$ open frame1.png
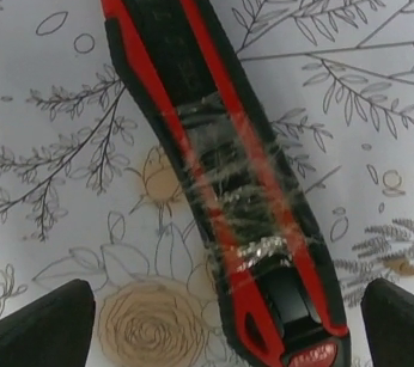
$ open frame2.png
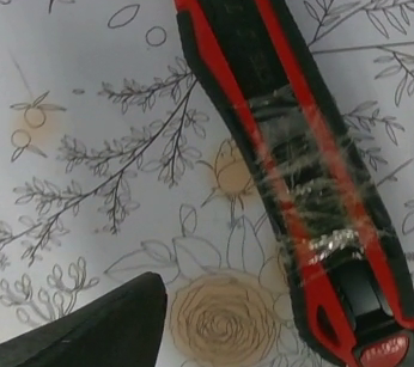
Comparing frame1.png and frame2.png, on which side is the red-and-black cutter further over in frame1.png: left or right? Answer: left
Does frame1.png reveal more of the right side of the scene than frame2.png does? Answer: yes
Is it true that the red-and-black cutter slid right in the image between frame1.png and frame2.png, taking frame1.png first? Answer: yes
